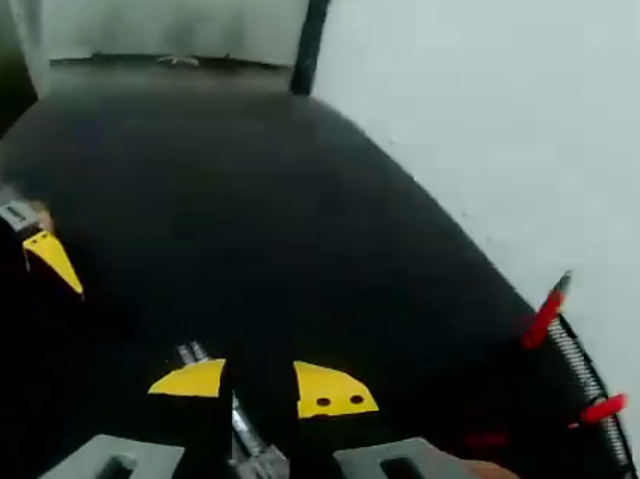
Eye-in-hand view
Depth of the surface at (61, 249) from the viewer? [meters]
Estimated at 0.156 m.
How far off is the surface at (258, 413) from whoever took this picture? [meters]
Somewhere near 0.181 m.
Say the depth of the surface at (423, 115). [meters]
It's 0.510 m away.
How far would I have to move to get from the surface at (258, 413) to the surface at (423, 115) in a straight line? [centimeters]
About 50.9 cm apart.
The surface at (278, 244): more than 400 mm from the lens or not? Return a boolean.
False
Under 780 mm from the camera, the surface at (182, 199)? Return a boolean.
True
